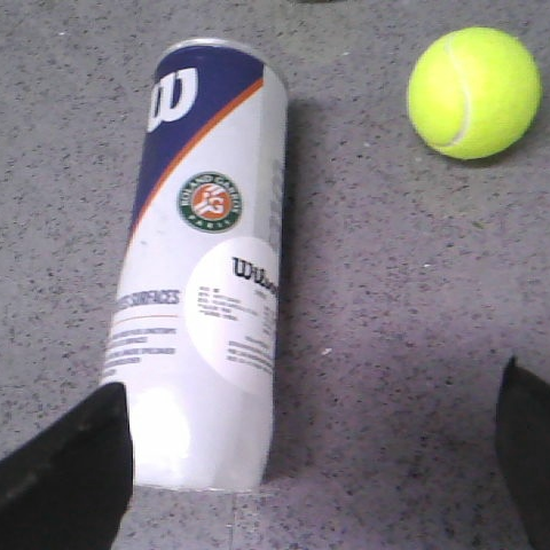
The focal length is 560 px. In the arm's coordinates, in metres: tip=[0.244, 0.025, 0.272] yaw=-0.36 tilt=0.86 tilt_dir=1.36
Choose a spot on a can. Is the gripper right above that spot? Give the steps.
Can: at (206, 264)
Going straight down, the gripper lands at: (371, 491)
Gap right in the picture ≈ -0.053 m
Gap up in the picture ≈ 0.079 m
Picture right, in the arm's axes = (cos(yaw), sin(yaw)) = (cos(-0.36), sin(-0.36)) = (0.936, -0.352)
Picture up, in the arm's axes = (-sin(yaw), cos(yaw)) = (0.352, 0.936)
Move = gap right · picture right + gap up · picture up = -0.053 · (0.936, -0.352) + 0.079 · (0.352, 0.936) = (-0.022, 0.093) m
New position = tip + move = (0.244, 0.025) + (-0.022, 0.093) = (0.222, 0.118) m
Length of the move = √((-0.022)² + 0.093²) = 0.096 m
Lined up (within 0.02 m)? 0.096 ≥ 0.02, so no
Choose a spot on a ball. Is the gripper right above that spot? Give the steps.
Ball: at (472, 91)
Going straight down, the gripper lands at: (371, 491)
Gap right in the picture ≈ 0.064 m
Gap up in the picture ≈ 0.163 m
Picture right, in the arm's axes = (cos(yaw), sin(yaw)) = (cos(-0.36), sin(-0.36)) = (0.936, -0.352)
Picture up, in the arm's axes = (-sin(yaw), cos(yaw)) = (0.352, 0.936)
Move = gap right · picture right + gap up · picture up = 0.064 · (0.936, -0.352) + 0.163 · (0.352, 0.936) = (0.117, 0.130) m
New position = tip + move = (0.244, 0.025) + (0.117, 0.130) = (0.361, 0.155) m
Length of the move = √(0.117² + 0.130²) = 0.175 m
Lined up (within 0.02 m)? 0.175 ≥ 0.02, so no
